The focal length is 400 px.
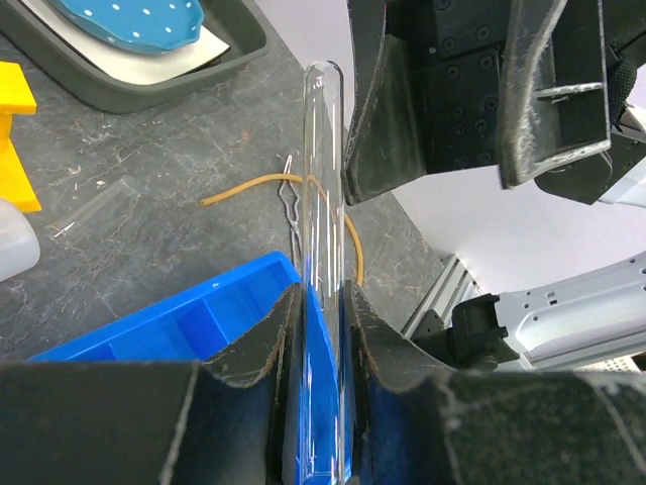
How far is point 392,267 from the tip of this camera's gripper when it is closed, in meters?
0.524

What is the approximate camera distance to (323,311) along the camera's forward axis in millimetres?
128

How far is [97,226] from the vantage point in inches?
14.57

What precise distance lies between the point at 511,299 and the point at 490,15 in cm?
38.9

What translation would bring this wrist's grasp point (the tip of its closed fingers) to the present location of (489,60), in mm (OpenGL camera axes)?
(71, 98, -21)

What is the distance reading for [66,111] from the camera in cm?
40.3

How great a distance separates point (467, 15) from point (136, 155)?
38.1cm

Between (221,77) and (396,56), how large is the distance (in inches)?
17.70

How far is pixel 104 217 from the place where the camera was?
1.242 feet

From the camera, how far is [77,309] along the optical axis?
0.326 metres

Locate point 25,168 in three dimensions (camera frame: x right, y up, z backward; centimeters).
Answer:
(-27.3, 6.8, -35.2)

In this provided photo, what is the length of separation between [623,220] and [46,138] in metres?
0.829

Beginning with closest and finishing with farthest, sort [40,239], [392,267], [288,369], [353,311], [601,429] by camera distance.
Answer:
[601,429] < [288,369] < [353,311] < [40,239] < [392,267]

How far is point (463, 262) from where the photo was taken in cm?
82.8

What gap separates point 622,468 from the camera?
0.030 metres

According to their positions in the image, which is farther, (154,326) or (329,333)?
(154,326)

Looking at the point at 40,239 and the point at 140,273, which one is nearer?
the point at 40,239

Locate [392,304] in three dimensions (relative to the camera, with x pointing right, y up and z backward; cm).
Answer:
(9.8, -9.4, -61.3)

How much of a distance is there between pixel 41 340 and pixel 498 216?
0.724m

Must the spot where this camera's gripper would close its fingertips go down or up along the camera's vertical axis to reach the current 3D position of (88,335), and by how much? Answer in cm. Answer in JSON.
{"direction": "down", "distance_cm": 3.9}

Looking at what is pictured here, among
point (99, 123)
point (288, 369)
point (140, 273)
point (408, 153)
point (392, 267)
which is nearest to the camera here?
point (288, 369)

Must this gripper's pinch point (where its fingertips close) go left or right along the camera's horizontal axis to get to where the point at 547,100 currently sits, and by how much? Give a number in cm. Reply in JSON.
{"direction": "right", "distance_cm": 8.1}

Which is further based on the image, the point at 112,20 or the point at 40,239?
the point at 112,20

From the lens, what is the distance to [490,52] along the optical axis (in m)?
0.169

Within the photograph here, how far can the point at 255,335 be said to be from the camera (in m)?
0.094

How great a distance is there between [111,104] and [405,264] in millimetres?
492

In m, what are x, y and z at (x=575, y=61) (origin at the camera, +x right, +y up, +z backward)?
(0.094, 0.070, -0.149)
